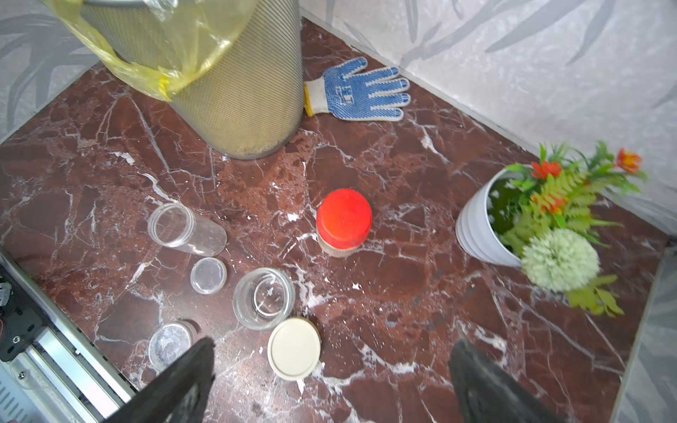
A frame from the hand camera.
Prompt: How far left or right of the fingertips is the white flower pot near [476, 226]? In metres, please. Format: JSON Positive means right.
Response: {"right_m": 0.203}

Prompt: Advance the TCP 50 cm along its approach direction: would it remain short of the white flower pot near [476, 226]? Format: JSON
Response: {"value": false}

